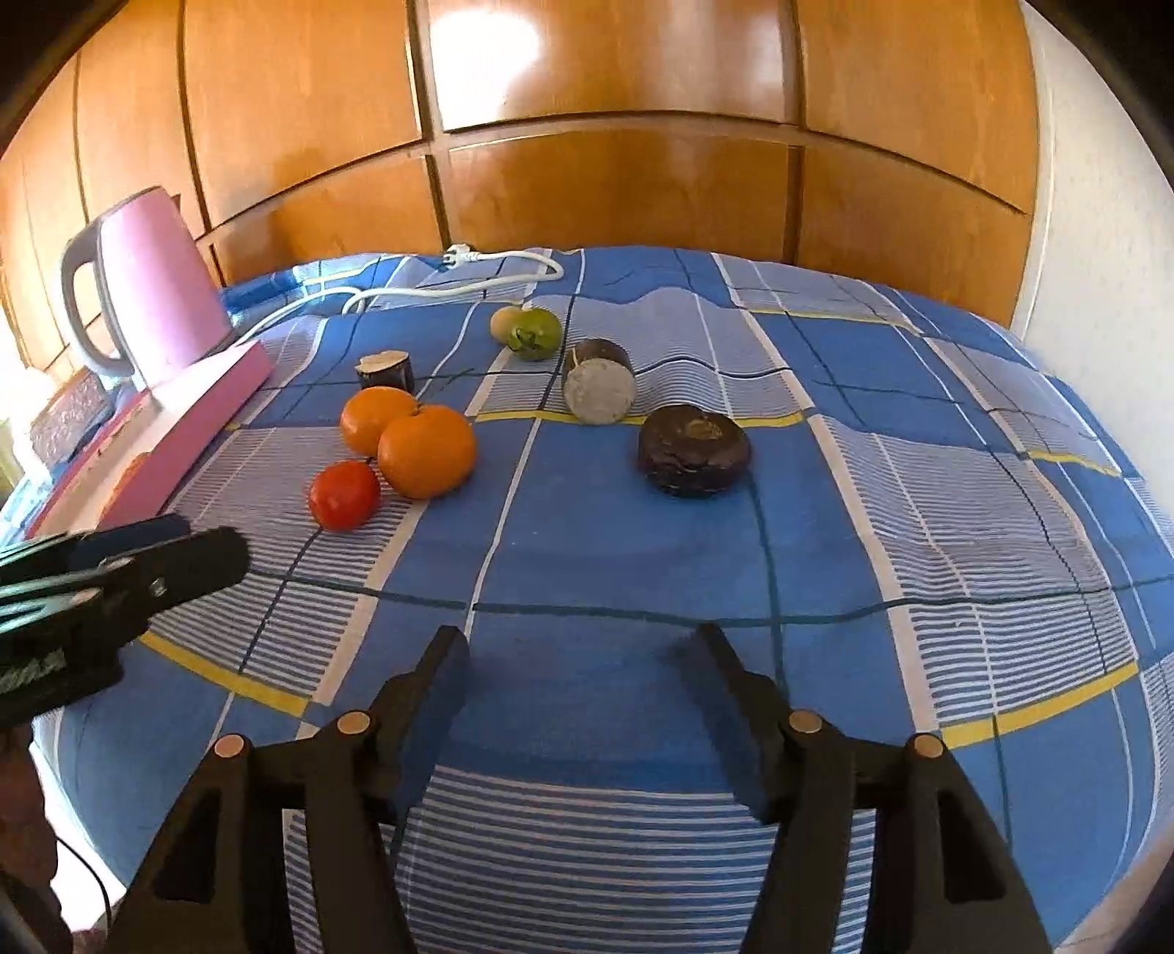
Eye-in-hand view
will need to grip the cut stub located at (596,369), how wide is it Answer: 3.2 centimetres
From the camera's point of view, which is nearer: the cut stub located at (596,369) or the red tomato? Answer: the red tomato
